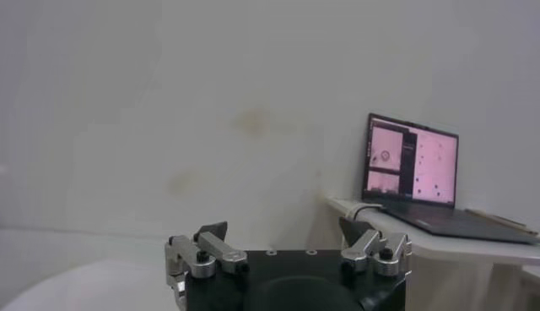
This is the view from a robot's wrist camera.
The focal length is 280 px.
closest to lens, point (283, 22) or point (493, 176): Point (283, 22)
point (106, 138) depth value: 63 centimeters
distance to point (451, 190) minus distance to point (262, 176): 15 centimeters
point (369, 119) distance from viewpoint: 83 centimeters
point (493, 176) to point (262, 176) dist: 87 centimeters
